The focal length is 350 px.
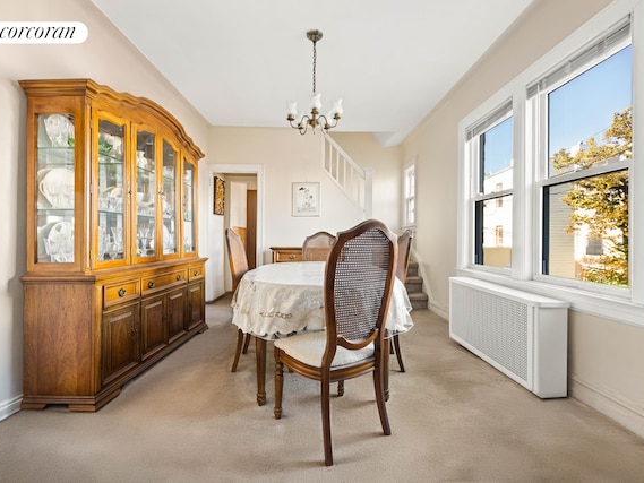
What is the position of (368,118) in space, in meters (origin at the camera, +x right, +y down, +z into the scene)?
(0.65, -1.71, 4.84)

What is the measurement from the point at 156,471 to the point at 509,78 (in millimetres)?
3556

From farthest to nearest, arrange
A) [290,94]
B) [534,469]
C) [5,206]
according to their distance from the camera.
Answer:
[290,94] > [5,206] > [534,469]

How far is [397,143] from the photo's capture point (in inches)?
255

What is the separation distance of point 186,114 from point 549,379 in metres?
4.56

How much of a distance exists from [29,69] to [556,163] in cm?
344

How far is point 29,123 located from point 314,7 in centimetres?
194

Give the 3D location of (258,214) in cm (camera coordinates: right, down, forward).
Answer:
(-97, -42, 539)

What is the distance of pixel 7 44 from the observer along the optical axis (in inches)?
76.5

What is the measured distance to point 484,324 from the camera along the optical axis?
277 centimetres

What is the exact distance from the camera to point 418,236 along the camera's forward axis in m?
5.55

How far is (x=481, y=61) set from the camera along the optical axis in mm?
3319

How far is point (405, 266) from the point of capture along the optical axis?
8.84 ft

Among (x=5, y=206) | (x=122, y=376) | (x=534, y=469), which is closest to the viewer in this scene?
(x=534, y=469)

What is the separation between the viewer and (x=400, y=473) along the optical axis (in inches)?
58.1

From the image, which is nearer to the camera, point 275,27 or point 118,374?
point 118,374

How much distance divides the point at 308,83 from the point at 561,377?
11.1 ft

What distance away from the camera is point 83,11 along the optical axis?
8.05 feet

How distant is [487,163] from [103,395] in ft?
12.2

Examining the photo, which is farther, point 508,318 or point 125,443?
point 508,318

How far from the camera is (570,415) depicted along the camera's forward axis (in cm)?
196

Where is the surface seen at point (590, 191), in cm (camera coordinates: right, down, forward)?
(169, -31, 218)

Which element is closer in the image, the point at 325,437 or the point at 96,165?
the point at 325,437
